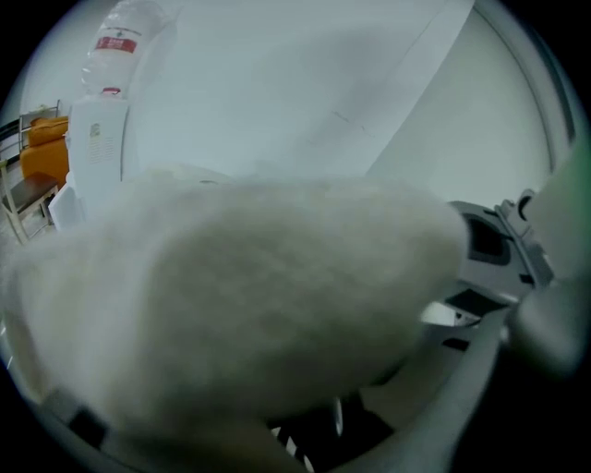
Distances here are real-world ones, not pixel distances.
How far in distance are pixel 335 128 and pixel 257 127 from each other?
0.202 m

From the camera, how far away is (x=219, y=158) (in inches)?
14.10

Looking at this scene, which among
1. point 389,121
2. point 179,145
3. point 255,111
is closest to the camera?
point 389,121

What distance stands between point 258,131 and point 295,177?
6.42 inches

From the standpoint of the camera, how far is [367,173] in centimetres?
31.9

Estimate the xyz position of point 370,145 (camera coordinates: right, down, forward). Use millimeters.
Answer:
(187, -228, 285)

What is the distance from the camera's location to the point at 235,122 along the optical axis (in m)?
0.303

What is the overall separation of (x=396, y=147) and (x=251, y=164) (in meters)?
0.388

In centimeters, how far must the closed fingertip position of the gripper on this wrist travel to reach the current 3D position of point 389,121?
42.7

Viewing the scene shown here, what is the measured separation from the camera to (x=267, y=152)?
33.6 centimetres

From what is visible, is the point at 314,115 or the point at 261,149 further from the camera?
the point at 261,149

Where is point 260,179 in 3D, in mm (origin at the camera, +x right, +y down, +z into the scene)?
(-98, -163, 372)

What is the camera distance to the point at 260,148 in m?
0.332

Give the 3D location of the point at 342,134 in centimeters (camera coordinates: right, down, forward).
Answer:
(11.4, -25.1, 28.6)

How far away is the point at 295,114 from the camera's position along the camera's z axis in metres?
0.279

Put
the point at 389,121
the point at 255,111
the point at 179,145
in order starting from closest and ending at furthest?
the point at 389,121 < the point at 255,111 < the point at 179,145

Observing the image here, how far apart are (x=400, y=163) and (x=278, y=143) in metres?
0.318

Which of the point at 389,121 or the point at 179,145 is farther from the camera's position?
the point at 179,145

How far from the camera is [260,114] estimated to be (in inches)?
11.31

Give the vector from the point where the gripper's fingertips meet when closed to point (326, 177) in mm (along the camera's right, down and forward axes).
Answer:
(73, -209, 235)

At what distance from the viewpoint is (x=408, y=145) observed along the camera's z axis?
258 millimetres

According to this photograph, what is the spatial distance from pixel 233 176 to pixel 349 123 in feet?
1.146

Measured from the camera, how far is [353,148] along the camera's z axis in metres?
0.297

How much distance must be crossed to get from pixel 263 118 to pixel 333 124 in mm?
179

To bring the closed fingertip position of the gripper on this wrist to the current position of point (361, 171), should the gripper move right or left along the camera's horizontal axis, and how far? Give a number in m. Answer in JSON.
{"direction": "right", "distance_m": 0.162}

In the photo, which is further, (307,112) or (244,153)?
(244,153)
